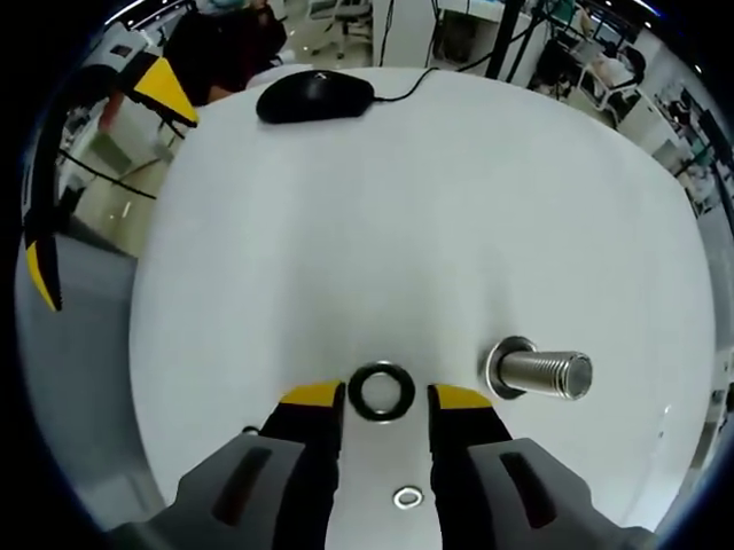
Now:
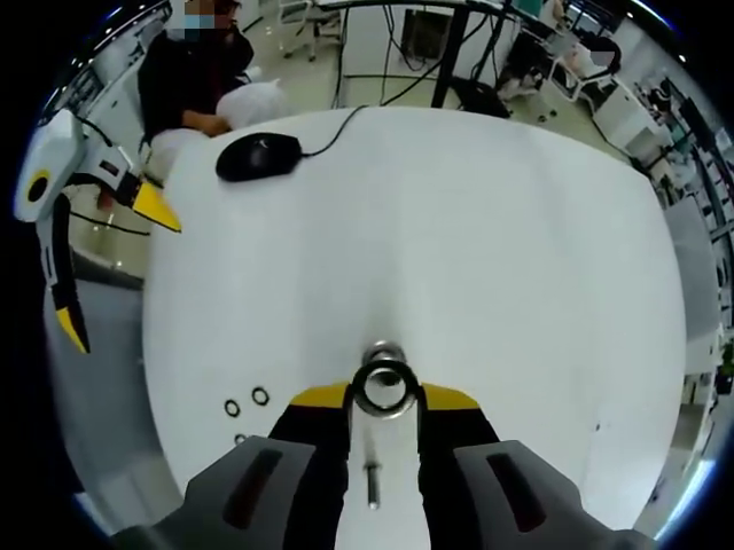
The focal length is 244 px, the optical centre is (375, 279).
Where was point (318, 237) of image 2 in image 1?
[404, 192]
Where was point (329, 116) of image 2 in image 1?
[398, 72]
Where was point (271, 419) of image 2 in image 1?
hidden
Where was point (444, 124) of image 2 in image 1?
[522, 100]
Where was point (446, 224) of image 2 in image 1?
[552, 198]
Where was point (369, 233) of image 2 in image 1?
[473, 194]
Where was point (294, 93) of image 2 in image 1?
hidden
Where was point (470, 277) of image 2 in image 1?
[582, 264]
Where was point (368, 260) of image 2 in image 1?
[476, 228]
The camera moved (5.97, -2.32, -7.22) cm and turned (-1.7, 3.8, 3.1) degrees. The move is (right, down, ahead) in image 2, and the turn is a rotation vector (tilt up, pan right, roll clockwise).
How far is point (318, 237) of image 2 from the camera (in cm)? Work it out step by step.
Same point in image 1: (404, 192)
Lens distortion: small
With the camera's turn undone = (404, 192) rotated by (1.7, -3.8, -3.1) degrees = (383, 183)
Shift in x = 383 - 318 = 65 px
Pixels from centre = 383 - 375 = 8 px
Depth = (focal length × move right - pixels from centre × move ahead) / shift = (244 × 5.97 - 8 × (-7.22)) / 65 = (1456.68 - (-57.76)) / 65 = 1514.44 / 65 = 23.3 cm
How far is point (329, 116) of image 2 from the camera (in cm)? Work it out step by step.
Same point in image 1: (398, 72)
Lens distortion: too large to triangulate
Depth ≈ 26.3 cm
